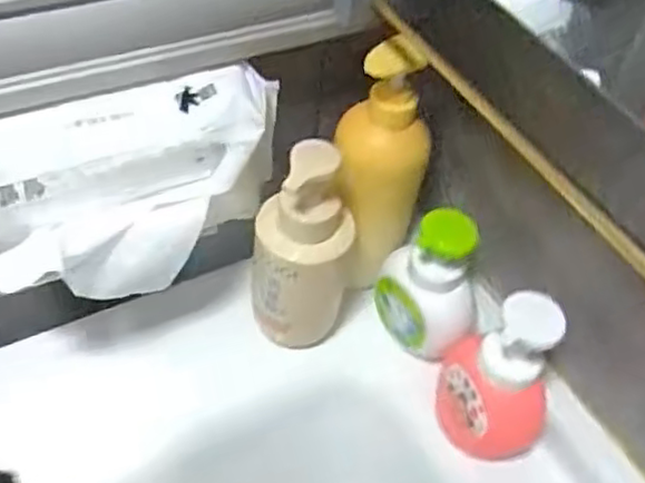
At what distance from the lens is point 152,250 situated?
20.61 inches

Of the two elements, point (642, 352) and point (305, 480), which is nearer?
point (642, 352)

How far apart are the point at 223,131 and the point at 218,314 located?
195 mm

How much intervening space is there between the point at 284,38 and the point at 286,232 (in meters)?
0.146

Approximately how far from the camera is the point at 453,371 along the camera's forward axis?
572 mm

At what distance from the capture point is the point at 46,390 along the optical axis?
610mm

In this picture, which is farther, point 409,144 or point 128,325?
point 128,325

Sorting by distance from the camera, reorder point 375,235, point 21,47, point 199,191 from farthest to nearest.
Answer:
point 375,235
point 199,191
point 21,47

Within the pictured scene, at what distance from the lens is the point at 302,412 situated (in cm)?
63.0

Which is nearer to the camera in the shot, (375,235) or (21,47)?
(21,47)

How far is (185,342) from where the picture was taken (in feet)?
2.107

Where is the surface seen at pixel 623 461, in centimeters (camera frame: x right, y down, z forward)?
(22.9, 16.7, 56.1)

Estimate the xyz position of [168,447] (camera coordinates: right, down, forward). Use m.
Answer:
(-0.132, 0.177, 0.622)

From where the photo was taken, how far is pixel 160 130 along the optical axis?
504mm

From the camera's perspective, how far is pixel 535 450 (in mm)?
587

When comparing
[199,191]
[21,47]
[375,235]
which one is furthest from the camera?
[375,235]

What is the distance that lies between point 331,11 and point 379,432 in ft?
1.131

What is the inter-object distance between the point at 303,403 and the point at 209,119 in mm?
262

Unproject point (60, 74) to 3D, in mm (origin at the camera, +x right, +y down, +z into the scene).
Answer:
(-174, -112, 481)

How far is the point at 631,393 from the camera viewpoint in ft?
1.811

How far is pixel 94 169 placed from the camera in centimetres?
48.4

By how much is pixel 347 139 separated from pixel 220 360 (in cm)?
22.6

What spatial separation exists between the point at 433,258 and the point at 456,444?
15.8 centimetres
